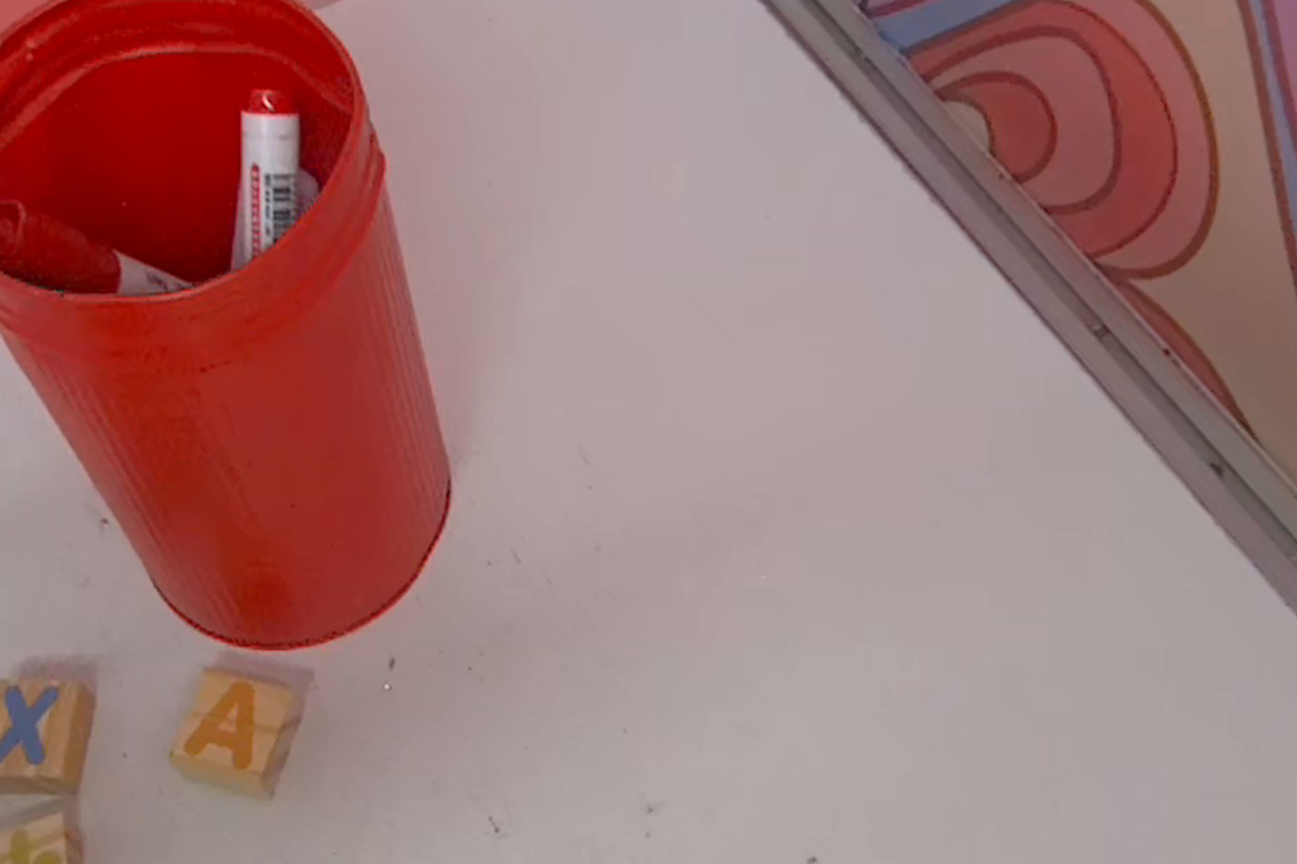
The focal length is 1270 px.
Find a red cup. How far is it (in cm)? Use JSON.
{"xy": [203, 326], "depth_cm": 28.8}
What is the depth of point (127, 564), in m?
0.432
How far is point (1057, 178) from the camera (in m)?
0.507
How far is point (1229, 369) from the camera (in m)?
0.461
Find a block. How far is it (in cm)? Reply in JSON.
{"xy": [241, 726], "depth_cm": 38.3}
